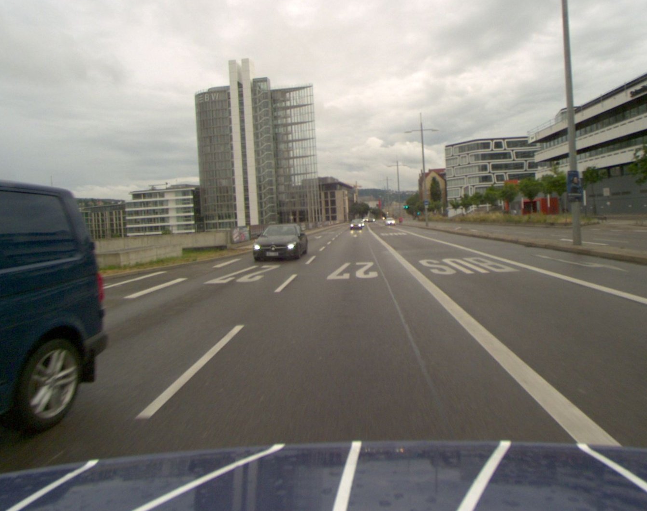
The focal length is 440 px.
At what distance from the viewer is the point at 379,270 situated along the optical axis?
1396 cm

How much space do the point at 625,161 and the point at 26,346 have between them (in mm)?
75419

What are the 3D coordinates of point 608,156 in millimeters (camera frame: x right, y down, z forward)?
(45243, -15606, 65109)

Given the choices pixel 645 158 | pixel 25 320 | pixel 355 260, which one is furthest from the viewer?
pixel 645 158

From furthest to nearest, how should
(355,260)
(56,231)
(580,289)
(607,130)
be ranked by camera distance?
1. (607,130)
2. (355,260)
3. (580,289)
4. (56,231)

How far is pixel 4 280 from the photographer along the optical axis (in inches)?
131

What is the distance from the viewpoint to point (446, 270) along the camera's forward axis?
1286 cm

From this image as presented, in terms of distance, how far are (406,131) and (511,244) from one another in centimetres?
3643

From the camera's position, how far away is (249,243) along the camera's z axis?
27606mm

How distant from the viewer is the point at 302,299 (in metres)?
9.33

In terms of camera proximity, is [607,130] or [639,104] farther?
[607,130]

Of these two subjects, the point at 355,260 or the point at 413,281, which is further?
the point at 355,260

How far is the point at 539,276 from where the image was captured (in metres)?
10.9

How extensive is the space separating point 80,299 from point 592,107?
79.3m

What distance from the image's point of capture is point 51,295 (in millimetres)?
3742

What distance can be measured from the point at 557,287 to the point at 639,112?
7371cm

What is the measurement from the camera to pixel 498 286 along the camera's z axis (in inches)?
382

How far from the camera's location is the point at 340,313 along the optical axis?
7.83 meters

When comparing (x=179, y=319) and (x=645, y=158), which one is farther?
(x=645, y=158)

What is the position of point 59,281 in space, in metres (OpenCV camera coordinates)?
(-2.16, 0.20, 3.87)

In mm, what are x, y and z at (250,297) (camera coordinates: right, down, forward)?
(-1552, 882, 9930)

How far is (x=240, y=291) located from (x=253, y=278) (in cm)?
229

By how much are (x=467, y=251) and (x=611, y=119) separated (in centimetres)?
6248
